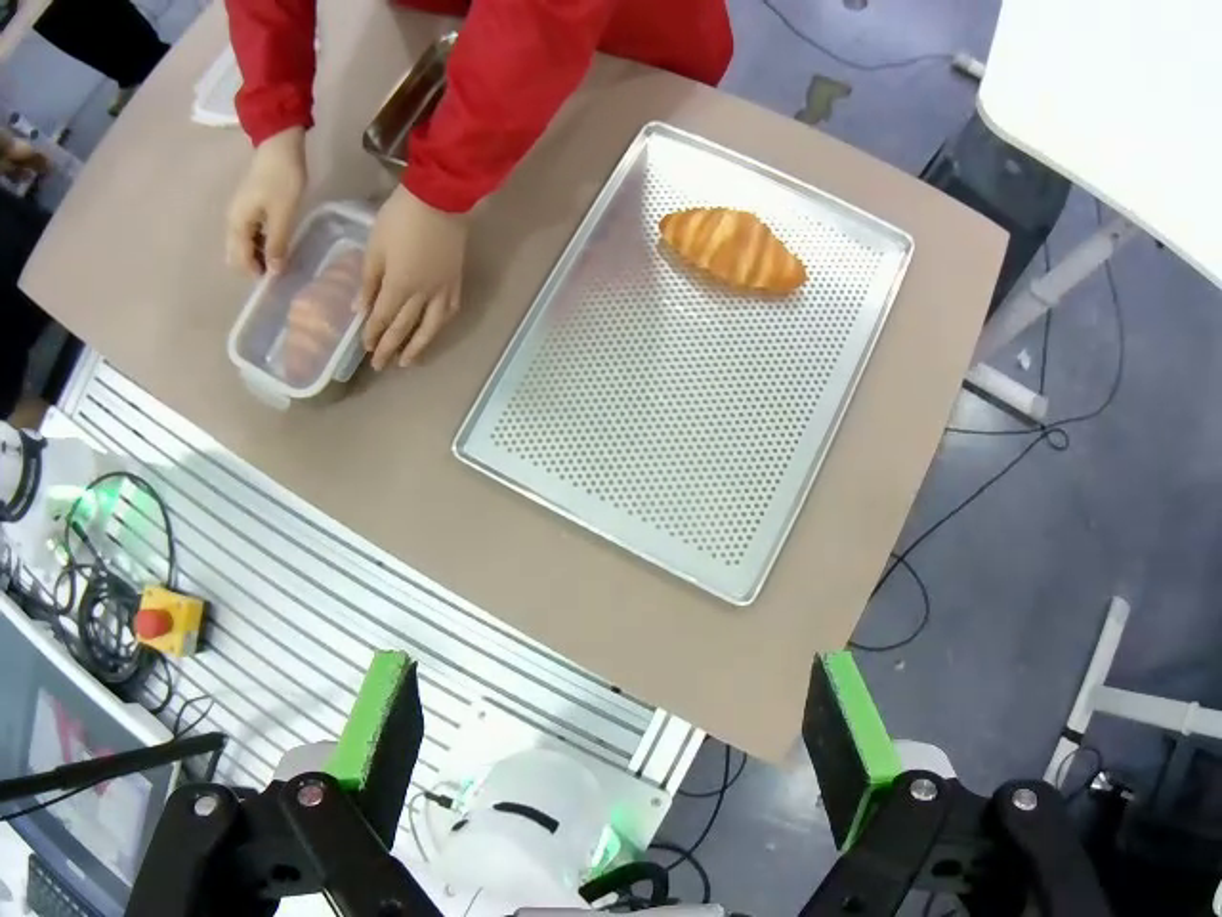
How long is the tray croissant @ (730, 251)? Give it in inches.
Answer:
5.3in
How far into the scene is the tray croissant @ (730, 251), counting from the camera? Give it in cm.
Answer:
60.7cm
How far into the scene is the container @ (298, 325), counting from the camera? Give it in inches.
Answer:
25.1in
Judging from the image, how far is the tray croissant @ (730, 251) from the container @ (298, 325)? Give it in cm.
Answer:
42.9cm
